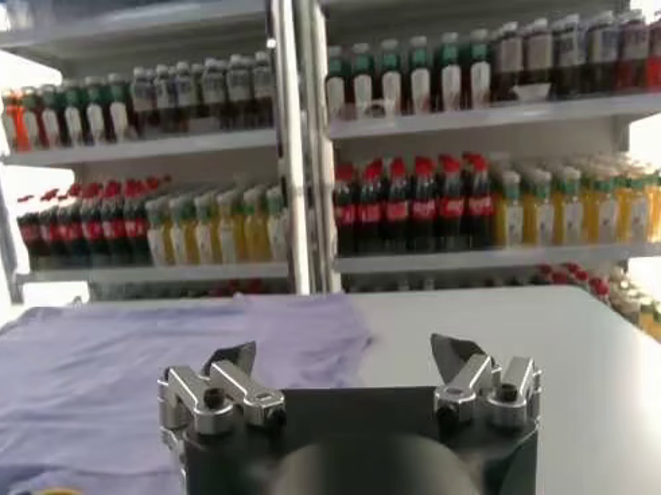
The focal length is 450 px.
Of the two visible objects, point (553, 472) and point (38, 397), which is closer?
point (553, 472)

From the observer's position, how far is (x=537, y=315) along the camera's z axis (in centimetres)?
43.7

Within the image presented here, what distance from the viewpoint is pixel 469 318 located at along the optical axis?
0.442 metres

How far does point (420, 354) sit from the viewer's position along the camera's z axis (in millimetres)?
389

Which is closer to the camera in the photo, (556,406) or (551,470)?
(551,470)

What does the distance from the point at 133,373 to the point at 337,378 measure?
17.6cm

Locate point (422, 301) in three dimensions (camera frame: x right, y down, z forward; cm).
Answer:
(9.8, 5.9, 47.7)

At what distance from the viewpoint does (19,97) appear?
2.932ft

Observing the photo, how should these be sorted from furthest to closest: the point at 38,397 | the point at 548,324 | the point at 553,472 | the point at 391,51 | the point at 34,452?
the point at 391,51 → the point at 548,324 → the point at 38,397 → the point at 34,452 → the point at 553,472

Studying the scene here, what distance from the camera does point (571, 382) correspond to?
0.342m

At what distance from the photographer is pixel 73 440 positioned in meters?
0.309

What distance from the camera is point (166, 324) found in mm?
458

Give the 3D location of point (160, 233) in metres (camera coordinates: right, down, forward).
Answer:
(-0.318, -0.026, 0.838)

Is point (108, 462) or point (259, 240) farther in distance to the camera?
point (259, 240)

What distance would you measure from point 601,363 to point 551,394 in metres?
0.066

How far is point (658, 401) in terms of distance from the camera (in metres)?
0.318

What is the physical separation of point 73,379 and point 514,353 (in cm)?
37.9

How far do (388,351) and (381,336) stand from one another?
26 millimetres

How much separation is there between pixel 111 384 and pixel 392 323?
256 mm

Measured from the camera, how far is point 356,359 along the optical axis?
385mm

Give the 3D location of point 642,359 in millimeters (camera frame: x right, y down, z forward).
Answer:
(260, 93, 364)

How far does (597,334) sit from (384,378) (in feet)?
0.676

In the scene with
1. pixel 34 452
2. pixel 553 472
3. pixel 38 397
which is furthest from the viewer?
pixel 38 397
